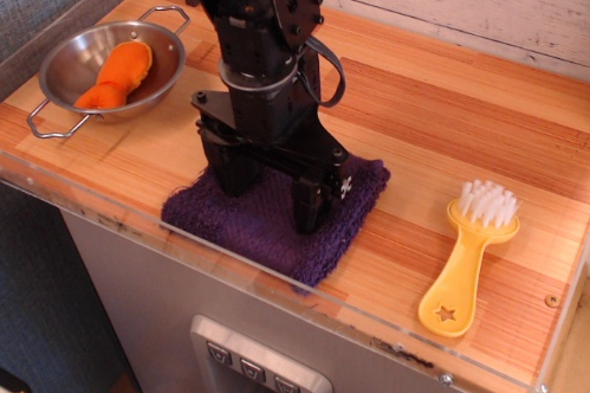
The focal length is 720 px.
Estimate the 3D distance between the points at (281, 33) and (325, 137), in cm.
7.3
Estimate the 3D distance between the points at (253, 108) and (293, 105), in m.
0.02
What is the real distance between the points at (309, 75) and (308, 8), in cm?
4.7
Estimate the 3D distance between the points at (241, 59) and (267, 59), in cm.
1.5
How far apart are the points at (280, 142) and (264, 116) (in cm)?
2.2
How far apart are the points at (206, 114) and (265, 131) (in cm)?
4.7
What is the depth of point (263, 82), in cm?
35.2
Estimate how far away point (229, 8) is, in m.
0.34
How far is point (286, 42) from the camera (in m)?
0.34
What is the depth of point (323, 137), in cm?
38.7
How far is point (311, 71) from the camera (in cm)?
38.9
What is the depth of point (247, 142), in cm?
39.0
